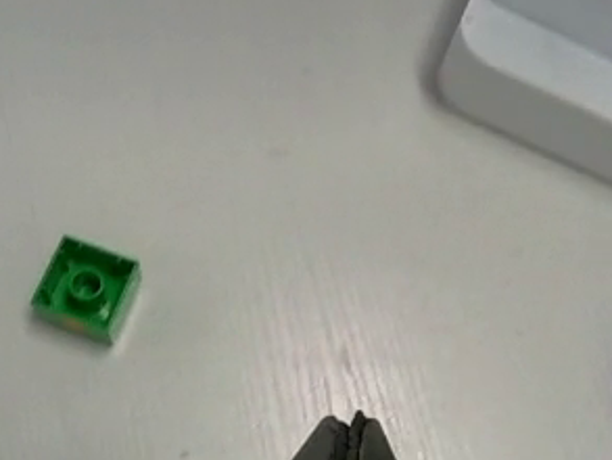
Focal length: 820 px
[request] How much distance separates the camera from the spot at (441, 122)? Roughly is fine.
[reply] Maybe 41 cm.
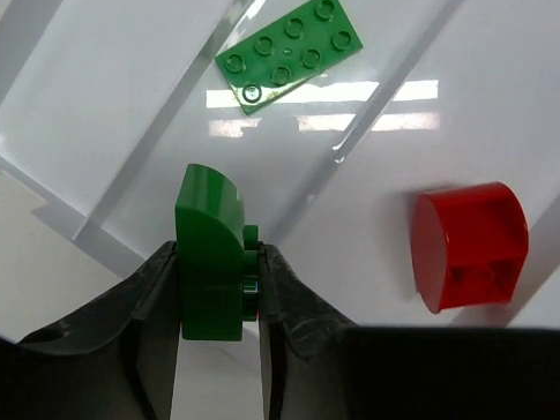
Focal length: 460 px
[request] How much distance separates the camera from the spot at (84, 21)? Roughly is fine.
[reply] Maybe 22 cm.
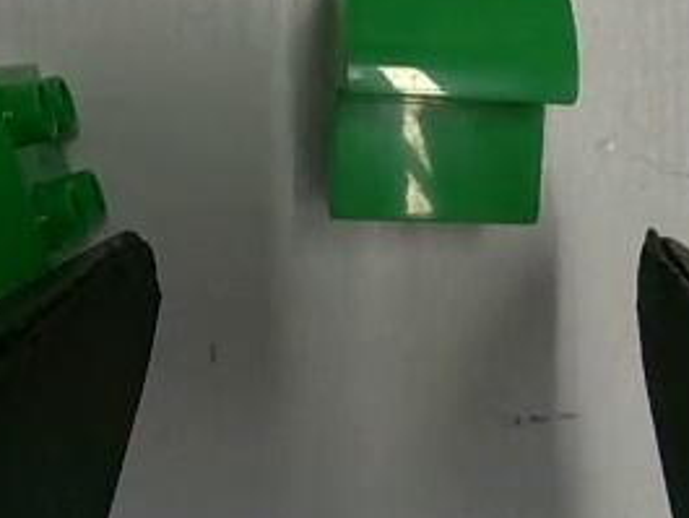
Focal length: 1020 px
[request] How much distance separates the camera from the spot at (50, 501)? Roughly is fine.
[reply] Maybe 12 cm.
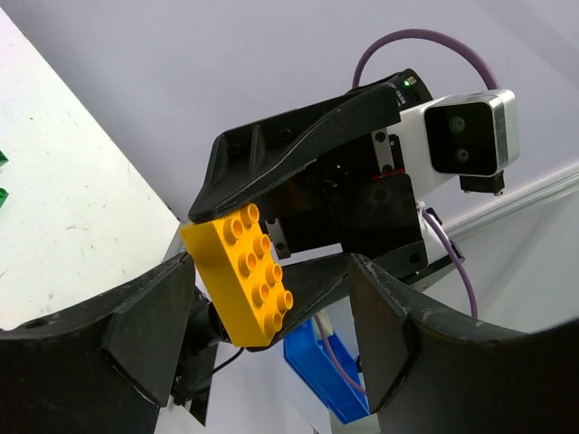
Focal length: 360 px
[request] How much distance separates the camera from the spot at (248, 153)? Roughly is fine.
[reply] Maybe 20 cm.
